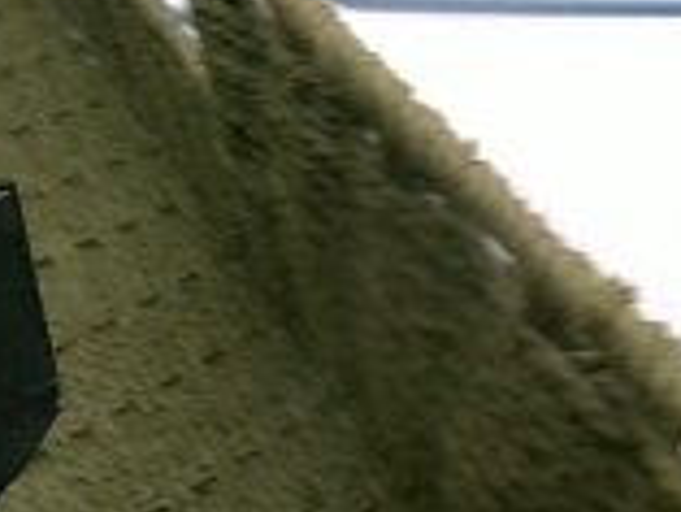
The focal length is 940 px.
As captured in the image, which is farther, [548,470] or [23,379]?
[548,470]

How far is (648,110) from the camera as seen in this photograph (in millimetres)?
293

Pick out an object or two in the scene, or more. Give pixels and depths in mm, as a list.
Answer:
- basket wall (566,279): 102 mm

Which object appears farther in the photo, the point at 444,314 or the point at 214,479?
the point at 214,479

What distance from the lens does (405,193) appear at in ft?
0.422

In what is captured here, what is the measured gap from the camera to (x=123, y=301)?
243mm

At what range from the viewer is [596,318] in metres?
0.100

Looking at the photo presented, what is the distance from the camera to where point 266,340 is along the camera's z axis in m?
0.235

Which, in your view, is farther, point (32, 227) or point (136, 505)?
point (32, 227)

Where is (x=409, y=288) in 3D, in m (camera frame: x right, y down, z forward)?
(0.011, 0.005, 0.146)

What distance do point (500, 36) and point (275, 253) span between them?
0.464ft

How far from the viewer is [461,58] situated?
30.7cm

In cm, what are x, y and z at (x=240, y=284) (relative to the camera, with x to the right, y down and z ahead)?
(-2.5, 0.8, 24.6)

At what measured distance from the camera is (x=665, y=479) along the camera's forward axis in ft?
0.328

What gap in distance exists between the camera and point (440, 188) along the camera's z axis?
4.63 inches

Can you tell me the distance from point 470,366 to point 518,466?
0.057ft

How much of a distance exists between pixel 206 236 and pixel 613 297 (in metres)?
0.169

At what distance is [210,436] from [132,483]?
0.020 m
